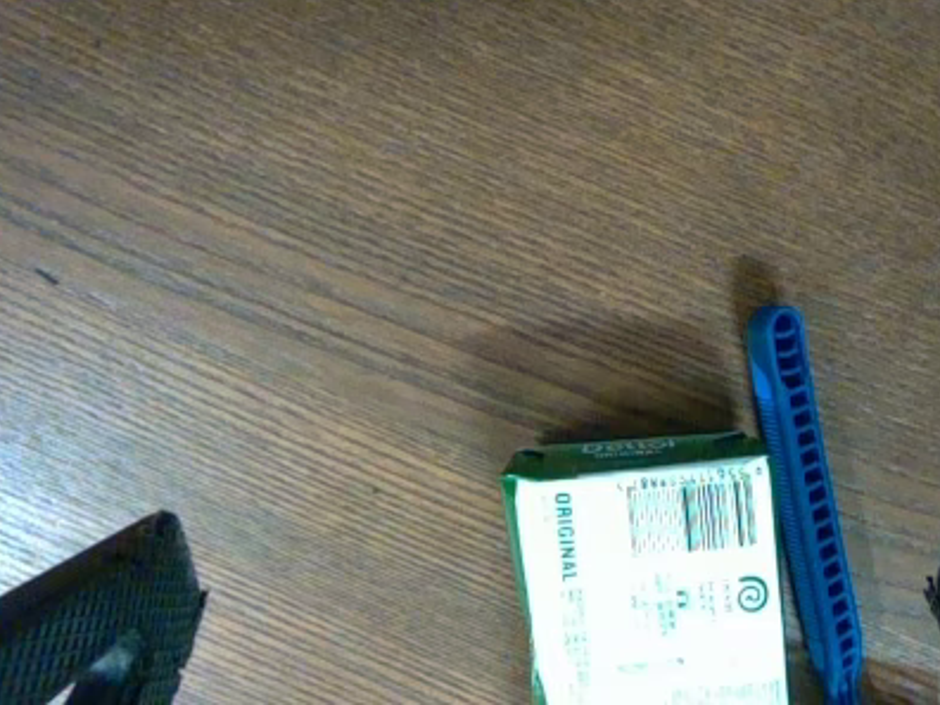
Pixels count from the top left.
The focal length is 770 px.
Input: If I tell the robot to shift its gripper rightward in the camera frame, will that help it reach the blue comb-like strip?
(A) yes
(B) no
Output: A
Input: If this photo were rotated 180 degrees, would the blue comb-like strip end up right of centre?
(A) yes
(B) no
Output: B
Input: If you kept only the pixel columns with index below width / 2, would the green-and-white carton at pixel x=644, y=540 still be visible?
(A) yes
(B) no
Output: B
Input: Which half of a mirrored copy of this photo contains the green-and-white carton at pixel x=644, y=540, left or right?
(A) right
(B) left
Output: B
